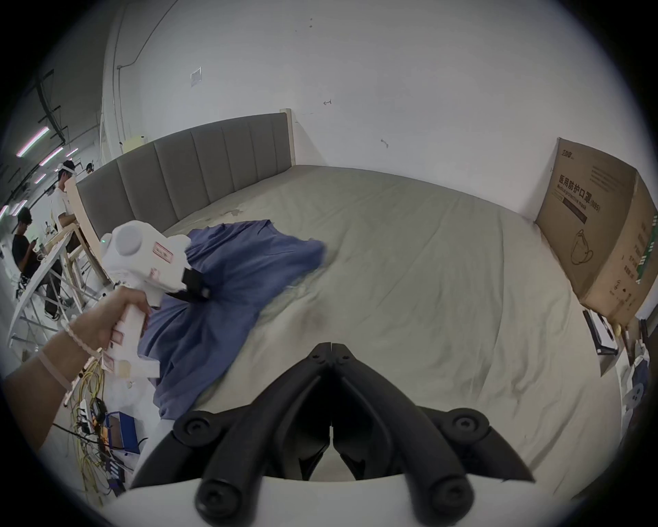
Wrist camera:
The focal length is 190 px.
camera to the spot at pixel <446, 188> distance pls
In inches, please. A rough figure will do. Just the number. 32
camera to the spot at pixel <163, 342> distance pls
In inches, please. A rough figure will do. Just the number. 10
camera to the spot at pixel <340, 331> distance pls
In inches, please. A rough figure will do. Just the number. 11
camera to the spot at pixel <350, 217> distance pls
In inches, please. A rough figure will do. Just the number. 22
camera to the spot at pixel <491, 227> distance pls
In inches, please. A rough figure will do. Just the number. 21
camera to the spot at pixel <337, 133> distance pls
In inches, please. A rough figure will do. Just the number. 37
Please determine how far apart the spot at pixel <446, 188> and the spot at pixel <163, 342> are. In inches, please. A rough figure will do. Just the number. 45
